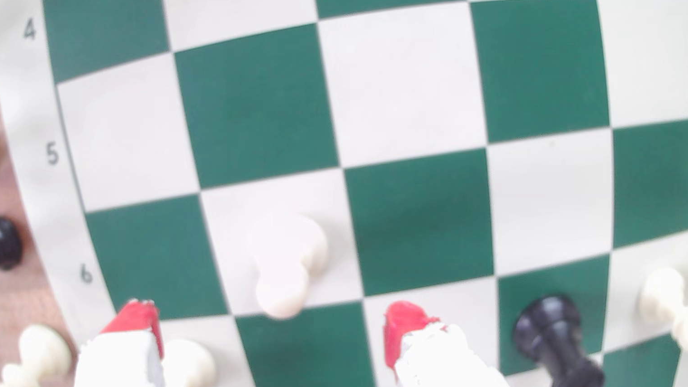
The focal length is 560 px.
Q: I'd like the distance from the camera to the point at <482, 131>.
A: About 0.139 m.
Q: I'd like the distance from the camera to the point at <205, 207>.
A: About 0.146 m.
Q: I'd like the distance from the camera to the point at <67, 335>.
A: About 0.160 m.
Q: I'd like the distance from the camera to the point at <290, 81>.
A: About 0.136 m.
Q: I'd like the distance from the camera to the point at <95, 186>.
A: About 0.144 m.
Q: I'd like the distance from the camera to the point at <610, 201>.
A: About 0.144 m.
